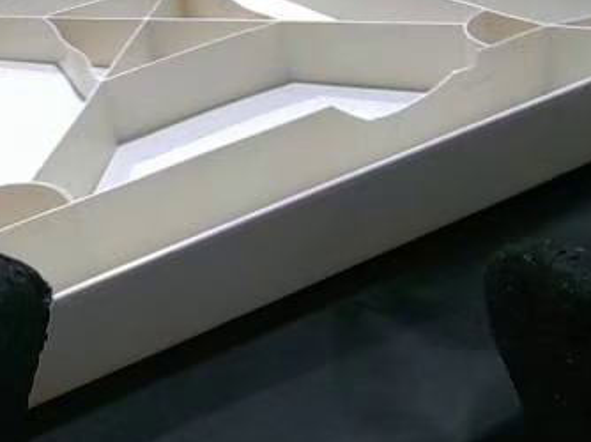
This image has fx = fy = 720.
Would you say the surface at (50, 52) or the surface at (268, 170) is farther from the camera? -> The surface at (50, 52).
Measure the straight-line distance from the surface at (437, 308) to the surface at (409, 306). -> 0.3 inches.
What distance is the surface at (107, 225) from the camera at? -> 9.0 inches.
